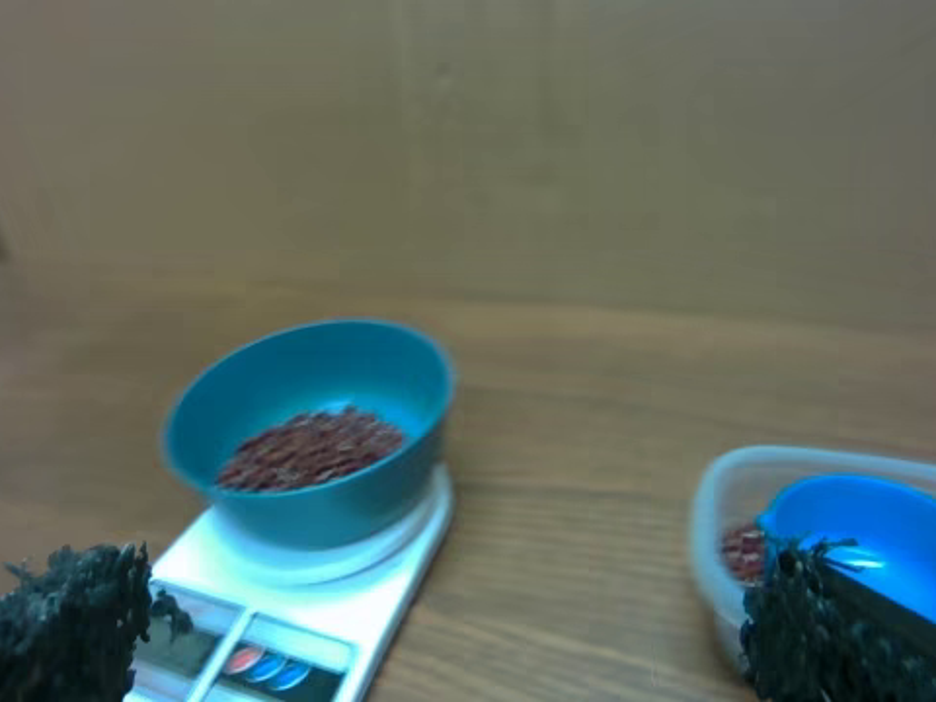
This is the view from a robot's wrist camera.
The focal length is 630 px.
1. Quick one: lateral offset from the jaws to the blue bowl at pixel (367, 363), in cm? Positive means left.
6.6
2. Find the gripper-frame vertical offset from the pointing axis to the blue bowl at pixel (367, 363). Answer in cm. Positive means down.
12.2
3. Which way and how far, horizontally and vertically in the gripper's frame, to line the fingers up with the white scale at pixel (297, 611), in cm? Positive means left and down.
8.8, 20.0
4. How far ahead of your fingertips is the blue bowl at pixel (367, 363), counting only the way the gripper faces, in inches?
12.8
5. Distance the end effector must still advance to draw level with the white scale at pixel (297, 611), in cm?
17.9
